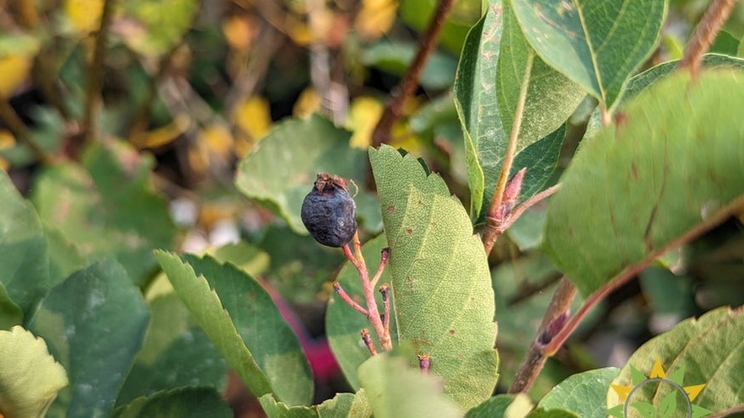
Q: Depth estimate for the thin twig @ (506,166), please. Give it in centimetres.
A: 18.7 centimetres
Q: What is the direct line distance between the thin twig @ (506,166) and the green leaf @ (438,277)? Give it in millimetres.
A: 23 millimetres
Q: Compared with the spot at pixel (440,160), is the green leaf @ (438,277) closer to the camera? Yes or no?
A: yes
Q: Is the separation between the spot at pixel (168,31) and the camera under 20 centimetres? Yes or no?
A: no
